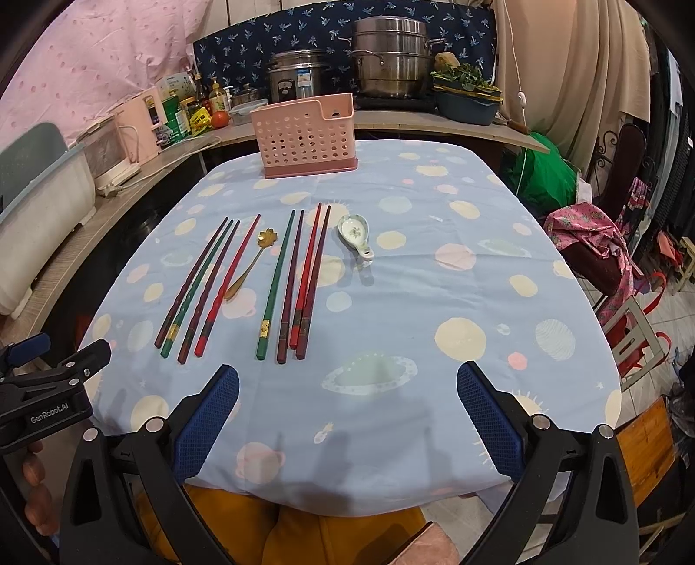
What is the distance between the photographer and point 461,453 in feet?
0.510

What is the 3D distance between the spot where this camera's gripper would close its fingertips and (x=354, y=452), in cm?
8.4

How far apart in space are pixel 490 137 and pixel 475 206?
45.1 cm

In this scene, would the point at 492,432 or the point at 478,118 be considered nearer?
the point at 492,432

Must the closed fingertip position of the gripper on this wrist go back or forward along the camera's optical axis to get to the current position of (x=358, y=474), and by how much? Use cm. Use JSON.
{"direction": "forward", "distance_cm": 2.5}

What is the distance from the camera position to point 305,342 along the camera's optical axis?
0.750 feet

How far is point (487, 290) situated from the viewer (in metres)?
0.252

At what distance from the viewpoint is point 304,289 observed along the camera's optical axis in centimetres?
27.0

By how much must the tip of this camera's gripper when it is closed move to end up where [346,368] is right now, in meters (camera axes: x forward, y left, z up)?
(0.083, 0.004, -0.025)

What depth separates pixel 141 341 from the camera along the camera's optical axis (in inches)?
9.52

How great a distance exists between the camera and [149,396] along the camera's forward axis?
19.6cm

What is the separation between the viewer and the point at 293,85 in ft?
2.483

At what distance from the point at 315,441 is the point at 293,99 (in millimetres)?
1051

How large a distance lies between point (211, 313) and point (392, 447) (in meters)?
0.217

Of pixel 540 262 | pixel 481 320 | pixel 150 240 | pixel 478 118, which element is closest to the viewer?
pixel 481 320

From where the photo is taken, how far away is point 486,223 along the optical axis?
0.330 metres

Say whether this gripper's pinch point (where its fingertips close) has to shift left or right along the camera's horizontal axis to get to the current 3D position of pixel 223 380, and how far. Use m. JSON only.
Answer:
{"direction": "left", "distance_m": 0.051}

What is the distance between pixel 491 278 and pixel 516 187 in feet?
2.703

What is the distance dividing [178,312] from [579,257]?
3.766 feet

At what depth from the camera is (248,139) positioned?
2.188ft

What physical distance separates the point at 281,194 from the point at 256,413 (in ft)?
1.174

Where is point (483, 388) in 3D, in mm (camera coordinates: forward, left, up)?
(87, -50, -36)

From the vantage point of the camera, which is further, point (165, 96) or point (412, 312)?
point (165, 96)

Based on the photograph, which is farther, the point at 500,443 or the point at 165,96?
the point at 165,96

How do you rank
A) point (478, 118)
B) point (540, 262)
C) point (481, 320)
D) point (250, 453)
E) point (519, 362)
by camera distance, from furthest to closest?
point (478, 118) > point (540, 262) > point (481, 320) > point (519, 362) > point (250, 453)

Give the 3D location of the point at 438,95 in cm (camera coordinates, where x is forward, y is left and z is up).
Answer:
(66.4, -28.8, 63.6)

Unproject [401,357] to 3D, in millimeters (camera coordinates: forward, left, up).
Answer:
(214, -42, -54)
